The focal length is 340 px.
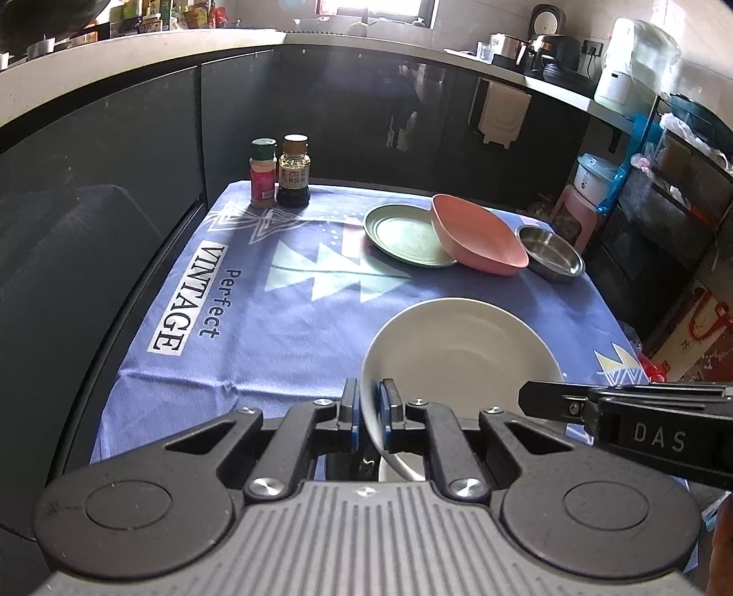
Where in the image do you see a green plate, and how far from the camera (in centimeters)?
(403, 234), 47.1 centimeters

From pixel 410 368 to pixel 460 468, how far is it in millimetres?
108

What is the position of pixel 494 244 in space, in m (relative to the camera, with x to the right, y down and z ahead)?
(0.191, -0.094, 0.482)

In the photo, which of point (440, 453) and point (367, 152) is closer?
point (440, 453)

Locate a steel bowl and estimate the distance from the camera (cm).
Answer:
[550, 250], 51.4 cm

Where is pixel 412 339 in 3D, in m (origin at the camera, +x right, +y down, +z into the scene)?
(0.024, 0.017, 0.178)

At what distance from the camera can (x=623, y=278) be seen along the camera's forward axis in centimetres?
85.2

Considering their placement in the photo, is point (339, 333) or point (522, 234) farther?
point (522, 234)

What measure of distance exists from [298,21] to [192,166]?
4.221 feet

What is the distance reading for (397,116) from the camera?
1341 millimetres

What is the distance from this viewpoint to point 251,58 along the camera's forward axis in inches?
30.50

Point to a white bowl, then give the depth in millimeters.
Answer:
(463,358), 184 millimeters

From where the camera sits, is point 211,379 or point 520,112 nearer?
point 211,379

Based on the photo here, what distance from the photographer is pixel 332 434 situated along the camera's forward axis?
0.101 meters

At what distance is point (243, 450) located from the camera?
7.8 centimetres

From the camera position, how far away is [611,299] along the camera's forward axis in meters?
0.908

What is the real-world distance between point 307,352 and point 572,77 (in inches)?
55.44

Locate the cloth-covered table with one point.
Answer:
(238, 284)

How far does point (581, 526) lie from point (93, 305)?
0.508 metres

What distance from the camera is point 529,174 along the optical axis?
4.828 ft

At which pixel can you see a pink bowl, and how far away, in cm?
(477, 236), 48.6 cm

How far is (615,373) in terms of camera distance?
33.4cm
